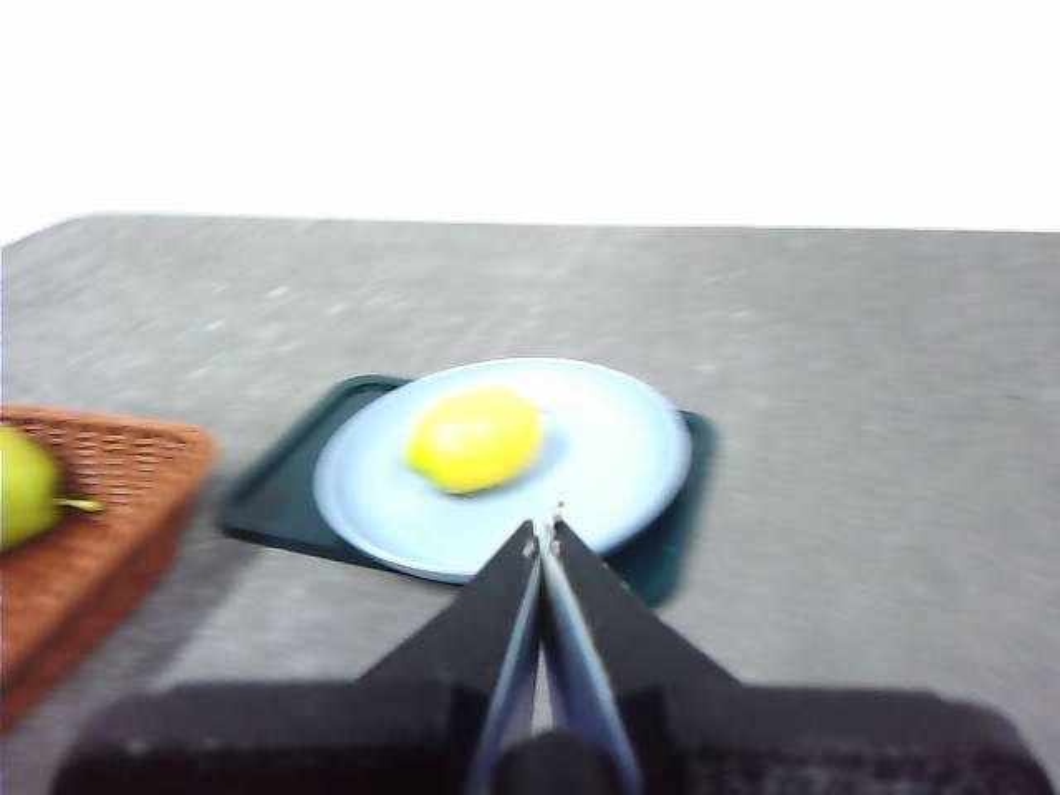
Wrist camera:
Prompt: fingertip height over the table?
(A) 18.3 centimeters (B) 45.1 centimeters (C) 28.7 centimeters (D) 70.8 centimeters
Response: (A)

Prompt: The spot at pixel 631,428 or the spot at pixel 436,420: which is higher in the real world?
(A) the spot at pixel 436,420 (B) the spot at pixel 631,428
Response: (A)

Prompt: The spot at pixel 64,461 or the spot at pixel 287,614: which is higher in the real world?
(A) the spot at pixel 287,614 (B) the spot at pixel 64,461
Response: (B)

